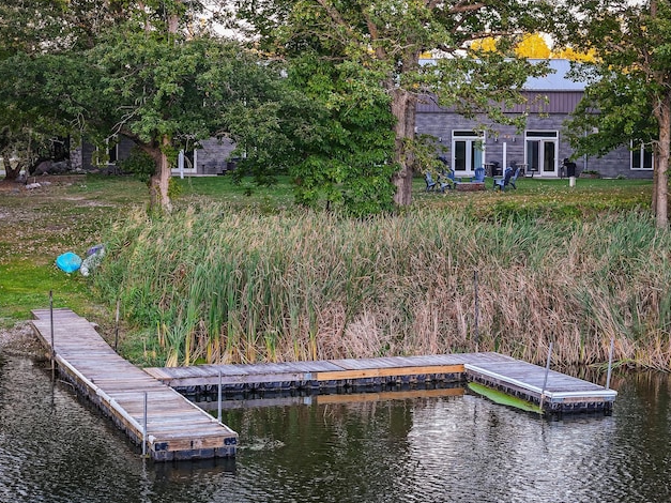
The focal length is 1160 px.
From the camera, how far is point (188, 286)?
1664 cm

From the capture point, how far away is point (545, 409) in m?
14.4

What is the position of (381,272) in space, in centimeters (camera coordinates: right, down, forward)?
(69, 31, 1741)

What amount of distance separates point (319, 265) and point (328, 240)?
3.30 feet

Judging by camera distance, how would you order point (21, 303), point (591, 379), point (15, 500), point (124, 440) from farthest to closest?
point (21, 303) > point (591, 379) > point (124, 440) > point (15, 500)

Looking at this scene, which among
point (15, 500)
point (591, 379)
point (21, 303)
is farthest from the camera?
point (21, 303)

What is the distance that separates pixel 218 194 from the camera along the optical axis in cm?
3353

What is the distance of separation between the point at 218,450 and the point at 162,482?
847 mm

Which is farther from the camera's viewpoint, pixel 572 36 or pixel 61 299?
pixel 572 36

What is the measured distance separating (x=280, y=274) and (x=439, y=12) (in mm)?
13126

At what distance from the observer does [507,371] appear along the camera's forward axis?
15.7 meters

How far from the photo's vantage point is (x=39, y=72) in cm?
2304

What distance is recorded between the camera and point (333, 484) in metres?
11.3

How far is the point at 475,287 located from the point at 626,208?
1394cm

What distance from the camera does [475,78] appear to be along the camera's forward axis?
26290 millimetres

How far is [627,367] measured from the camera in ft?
55.9

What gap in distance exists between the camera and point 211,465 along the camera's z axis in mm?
11808

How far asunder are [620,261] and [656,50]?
902 cm

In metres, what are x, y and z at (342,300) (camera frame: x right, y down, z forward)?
(0.11, 0.70, 16.73)

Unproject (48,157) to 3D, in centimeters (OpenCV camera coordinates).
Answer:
(-1027, -335, 4150)

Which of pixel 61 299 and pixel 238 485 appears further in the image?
pixel 61 299

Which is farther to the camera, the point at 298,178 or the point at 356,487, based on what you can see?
the point at 298,178

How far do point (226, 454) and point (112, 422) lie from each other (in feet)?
6.46
